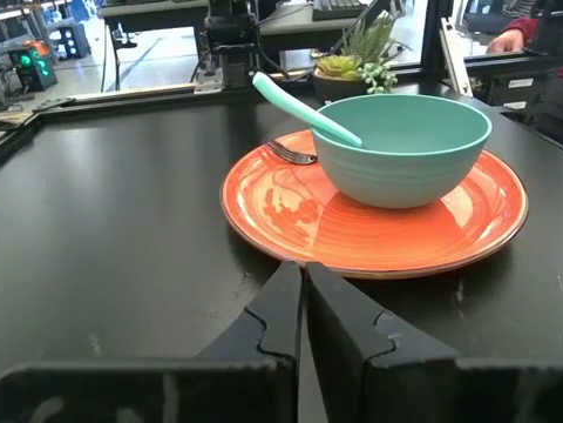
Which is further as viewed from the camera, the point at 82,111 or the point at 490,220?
the point at 82,111

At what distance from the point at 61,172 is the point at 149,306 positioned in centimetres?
30.7

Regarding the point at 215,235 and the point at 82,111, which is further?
the point at 82,111

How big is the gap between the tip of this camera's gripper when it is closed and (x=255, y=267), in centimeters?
20.3

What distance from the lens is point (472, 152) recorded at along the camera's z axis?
28.4 centimetres

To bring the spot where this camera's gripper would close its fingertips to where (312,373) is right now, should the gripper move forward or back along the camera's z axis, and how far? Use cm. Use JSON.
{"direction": "forward", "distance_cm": 11.7}

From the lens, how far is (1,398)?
0.113 feet

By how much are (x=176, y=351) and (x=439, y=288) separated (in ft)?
0.620

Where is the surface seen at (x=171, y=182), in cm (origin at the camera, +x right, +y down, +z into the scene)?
(-12.9, -3.4, 44.0)

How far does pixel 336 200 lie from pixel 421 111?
116mm

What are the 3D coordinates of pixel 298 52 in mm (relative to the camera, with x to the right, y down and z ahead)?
(44, -426, 1022)

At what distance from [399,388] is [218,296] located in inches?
9.76

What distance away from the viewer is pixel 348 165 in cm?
29.7

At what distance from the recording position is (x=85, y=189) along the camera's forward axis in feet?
1.451

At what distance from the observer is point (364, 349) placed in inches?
2.41

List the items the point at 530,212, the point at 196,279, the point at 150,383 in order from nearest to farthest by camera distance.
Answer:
the point at 150,383
the point at 196,279
the point at 530,212

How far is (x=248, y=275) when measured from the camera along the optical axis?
0.988ft

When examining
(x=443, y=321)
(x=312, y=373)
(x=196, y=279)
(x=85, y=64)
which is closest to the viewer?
(x=312, y=373)

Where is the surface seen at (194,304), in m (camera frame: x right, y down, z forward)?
(-0.065, 0.069, 0.280)

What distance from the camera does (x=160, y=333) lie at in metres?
0.259

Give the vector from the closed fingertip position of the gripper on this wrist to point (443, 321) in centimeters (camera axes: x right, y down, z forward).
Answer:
(10.1, 5.2, 14.3)

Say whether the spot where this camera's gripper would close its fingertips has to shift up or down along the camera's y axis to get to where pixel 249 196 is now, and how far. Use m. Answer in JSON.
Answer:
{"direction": "up", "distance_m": 0.034}

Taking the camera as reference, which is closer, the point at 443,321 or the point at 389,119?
the point at 443,321

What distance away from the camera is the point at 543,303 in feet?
0.853

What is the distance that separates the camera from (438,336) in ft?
0.797

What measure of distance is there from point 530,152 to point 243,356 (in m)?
0.490

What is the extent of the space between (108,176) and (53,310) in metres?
0.224
